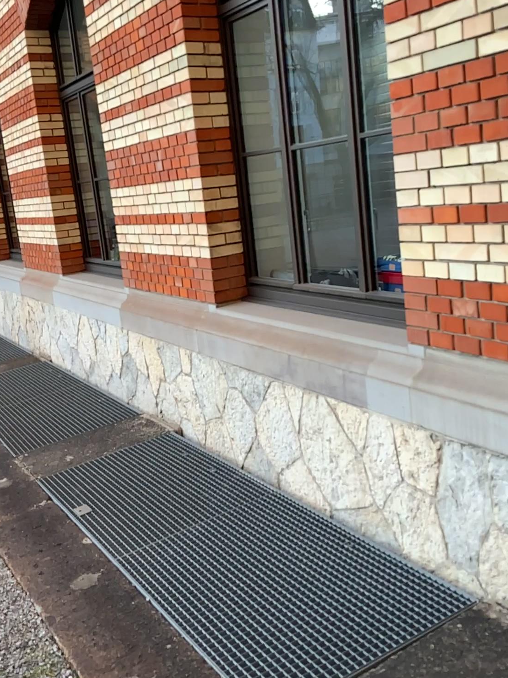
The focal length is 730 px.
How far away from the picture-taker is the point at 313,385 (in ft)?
11.6

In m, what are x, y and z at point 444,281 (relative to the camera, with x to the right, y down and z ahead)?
(0.73, -0.22, 2.80)

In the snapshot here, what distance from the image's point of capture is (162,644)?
9.01 feet

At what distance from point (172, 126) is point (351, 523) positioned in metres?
2.63

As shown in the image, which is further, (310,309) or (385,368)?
(310,309)

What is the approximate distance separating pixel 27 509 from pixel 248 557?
4.76ft

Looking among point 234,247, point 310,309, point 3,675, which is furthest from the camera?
point 234,247

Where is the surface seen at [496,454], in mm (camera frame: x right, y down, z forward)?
(858, 407, 2628)

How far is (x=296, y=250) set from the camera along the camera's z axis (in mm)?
4595

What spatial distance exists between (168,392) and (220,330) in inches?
35.2

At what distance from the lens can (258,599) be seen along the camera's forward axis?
294 centimetres

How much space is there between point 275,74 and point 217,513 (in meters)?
2.59

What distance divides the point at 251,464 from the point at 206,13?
2.65 meters

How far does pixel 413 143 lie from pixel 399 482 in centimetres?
140

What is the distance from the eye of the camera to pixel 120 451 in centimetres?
477

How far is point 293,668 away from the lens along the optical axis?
252 cm

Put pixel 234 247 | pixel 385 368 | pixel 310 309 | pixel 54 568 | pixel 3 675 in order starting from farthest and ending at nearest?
1. pixel 234 247
2. pixel 310 309
3. pixel 54 568
4. pixel 385 368
5. pixel 3 675

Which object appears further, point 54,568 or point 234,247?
point 234,247

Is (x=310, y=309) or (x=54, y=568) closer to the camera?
(x=54, y=568)

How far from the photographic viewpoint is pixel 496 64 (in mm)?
2353

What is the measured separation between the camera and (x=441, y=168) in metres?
2.67

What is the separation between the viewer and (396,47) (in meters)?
2.71

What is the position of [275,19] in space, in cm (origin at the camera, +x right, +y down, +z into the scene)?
(13, -193, 432)
